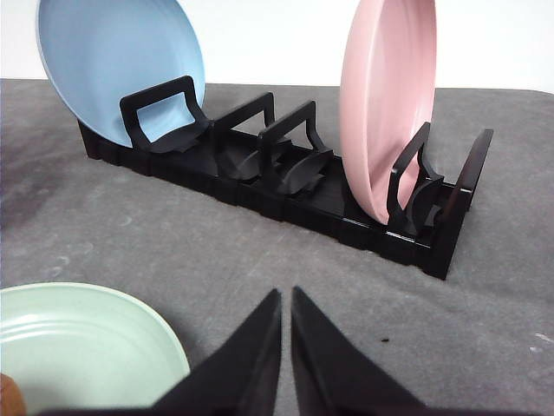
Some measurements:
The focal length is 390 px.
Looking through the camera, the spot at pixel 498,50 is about 64.7 cm away.
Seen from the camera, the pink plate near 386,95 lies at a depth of 35.0 cm.
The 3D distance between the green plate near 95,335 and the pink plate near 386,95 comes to 29.4 cm.
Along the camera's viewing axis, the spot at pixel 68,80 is 38.4 cm out.
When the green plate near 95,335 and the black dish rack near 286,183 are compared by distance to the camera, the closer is the green plate.
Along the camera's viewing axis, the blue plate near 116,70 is 43.7 cm out.
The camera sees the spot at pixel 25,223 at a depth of 35.0 cm.
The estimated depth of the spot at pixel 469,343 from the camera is 24.7 cm.
